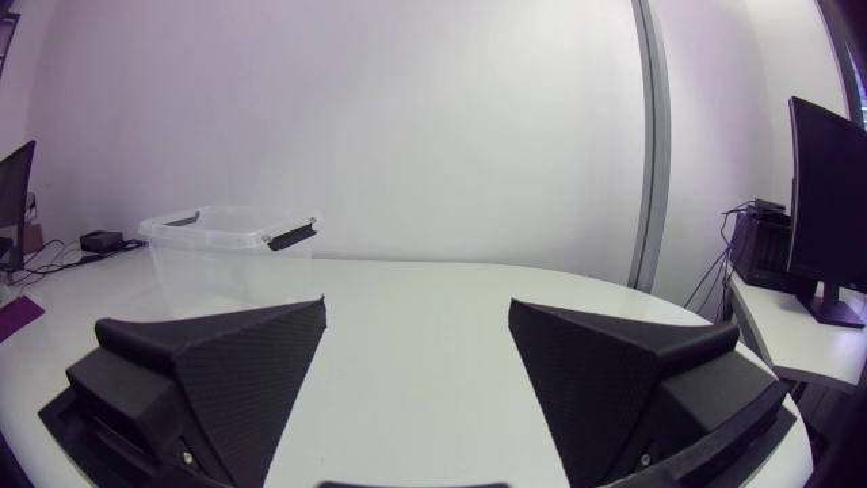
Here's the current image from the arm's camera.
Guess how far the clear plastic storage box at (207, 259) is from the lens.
0.320 m
